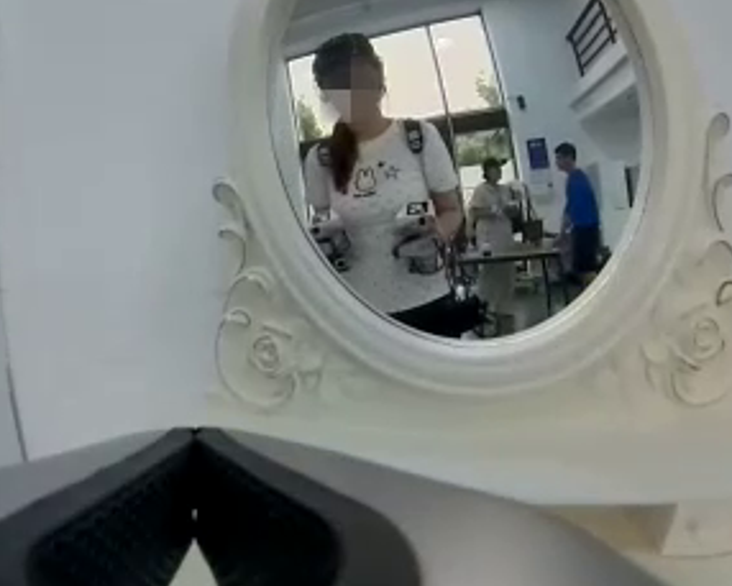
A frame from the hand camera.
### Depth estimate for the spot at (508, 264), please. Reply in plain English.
Its depth is about 0.470m.

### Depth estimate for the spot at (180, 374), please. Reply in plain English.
Its depth is about 0.577m.

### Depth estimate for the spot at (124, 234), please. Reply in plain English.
Its depth is about 0.551m.

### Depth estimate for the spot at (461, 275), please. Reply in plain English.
Its depth is about 0.476m.

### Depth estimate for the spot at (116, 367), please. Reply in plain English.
Its depth is about 0.602m.

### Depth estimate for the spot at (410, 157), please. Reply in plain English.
Its depth is about 0.462m.

